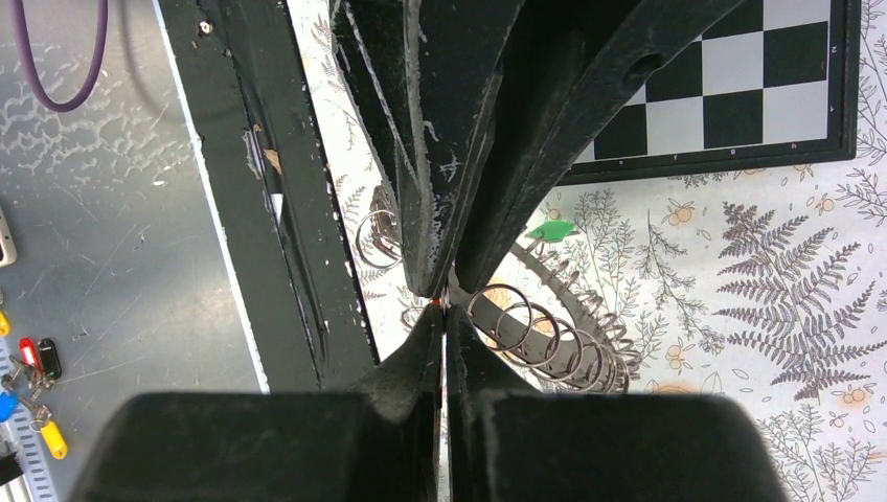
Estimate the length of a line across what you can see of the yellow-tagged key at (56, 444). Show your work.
Real size ≈ 4.6 cm
Edges: (46, 423), (63, 458)
Apparent size = √((63 − 46)² + (458 − 423)²) = 39 px
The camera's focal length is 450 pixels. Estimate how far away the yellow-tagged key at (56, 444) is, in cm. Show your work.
Depth = focal length × real size / apparent size = 450 × 4.6 / 39 = 53.1 cm
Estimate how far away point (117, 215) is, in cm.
45.8
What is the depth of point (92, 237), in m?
0.471
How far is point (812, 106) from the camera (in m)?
0.285
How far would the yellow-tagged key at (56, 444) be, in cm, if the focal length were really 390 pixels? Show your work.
Depth = focal length × real size / apparent size = 390 × 4.6 / 39 = 46.0 cm
